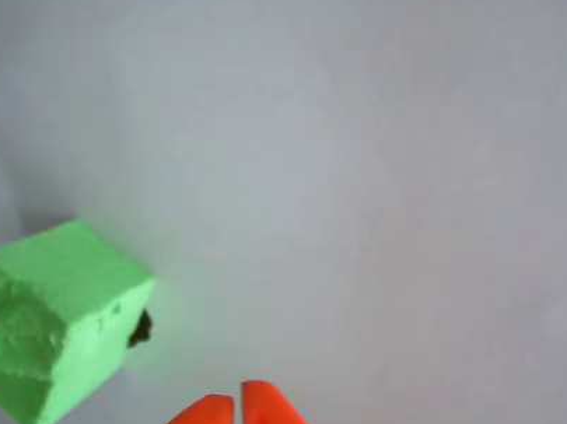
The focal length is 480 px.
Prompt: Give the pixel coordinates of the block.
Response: 46,323

